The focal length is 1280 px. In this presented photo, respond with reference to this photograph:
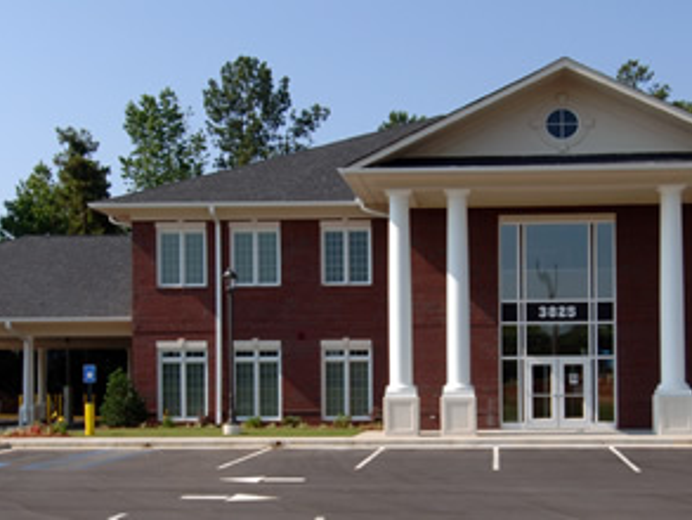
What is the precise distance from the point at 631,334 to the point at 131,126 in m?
46.1

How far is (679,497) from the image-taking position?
17.2 meters

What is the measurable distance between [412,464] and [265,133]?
5185cm

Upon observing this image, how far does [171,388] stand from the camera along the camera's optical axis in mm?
33655

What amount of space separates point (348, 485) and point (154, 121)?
53941mm

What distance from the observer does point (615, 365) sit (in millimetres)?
30509

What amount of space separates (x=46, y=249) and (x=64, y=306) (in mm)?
5332

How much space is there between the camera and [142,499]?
57.4 feet

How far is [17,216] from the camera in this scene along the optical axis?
67767 mm

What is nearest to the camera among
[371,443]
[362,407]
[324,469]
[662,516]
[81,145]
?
[662,516]

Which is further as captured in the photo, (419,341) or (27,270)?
(27,270)

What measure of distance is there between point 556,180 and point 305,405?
9.32 meters

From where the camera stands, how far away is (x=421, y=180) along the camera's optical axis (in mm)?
28330

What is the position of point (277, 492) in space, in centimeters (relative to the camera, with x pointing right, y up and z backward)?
(-97, -331, -1831)

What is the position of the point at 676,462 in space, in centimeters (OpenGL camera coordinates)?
(592, -362, -2279)

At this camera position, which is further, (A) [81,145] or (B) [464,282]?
(A) [81,145]

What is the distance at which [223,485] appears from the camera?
19.4m

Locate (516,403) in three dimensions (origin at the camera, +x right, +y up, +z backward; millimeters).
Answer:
(4090, -3437, -30748)

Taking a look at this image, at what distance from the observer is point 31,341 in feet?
121

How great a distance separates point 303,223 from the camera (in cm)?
3292

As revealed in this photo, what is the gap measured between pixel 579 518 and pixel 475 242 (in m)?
16.3

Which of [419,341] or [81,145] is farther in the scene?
[81,145]

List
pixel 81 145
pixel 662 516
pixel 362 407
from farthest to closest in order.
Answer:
pixel 81 145, pixel 362 407, pixel 662 516
